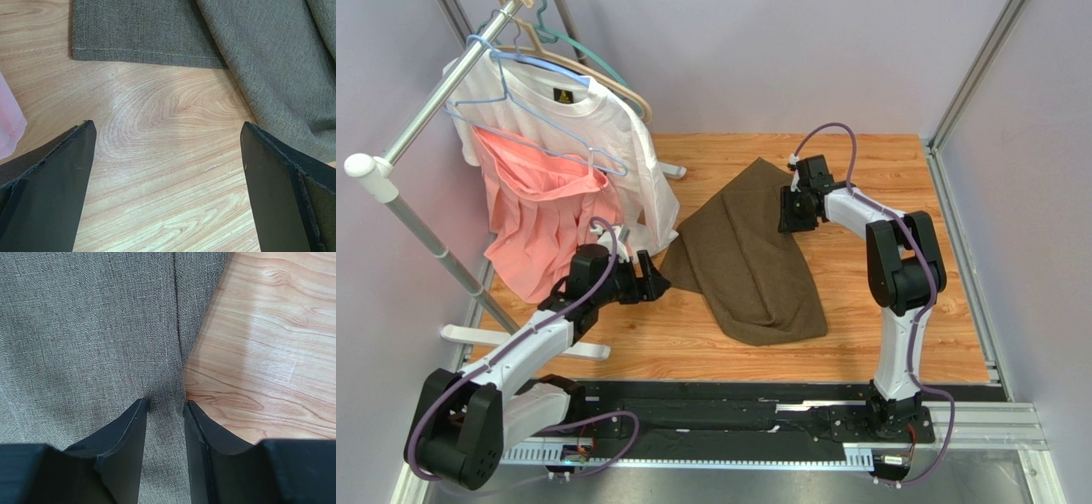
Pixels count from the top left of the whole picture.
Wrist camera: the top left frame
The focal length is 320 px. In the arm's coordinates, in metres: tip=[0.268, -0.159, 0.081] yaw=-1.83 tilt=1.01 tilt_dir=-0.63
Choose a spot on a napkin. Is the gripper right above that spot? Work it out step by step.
Napkin: at (307, 44)
Going straight down, the gripper lands at: (112, 121)
Error right in the picture ~ 0.200 m
Error up in the picture ~ 0.073 m
Picture right, in the arm's axes = (cos(yaw), sin(yaw)) = (cos(-1.83), sin(-1.83)) = (-0.256, -0.967)
Picture up, in the arm's axes = (-sin(yaw), cos(yaw)) = (0.967, -0.256)
Move = error right * picture right + error up * picture up = 0.200 * (-0.256, -0.967) + 0.073 * (0.967, -0.256) = (0.019, -0.212) m
New position = tip + move = (0.268, -0.159) + (0.019, -0.212) = (0.287, -0.371) m
Distance to move = sqrt(0.019**2 + (-0.212)**2) = 0.213 m
Lined up (within 0.02 m)? 0.213 >= 0.02, so no
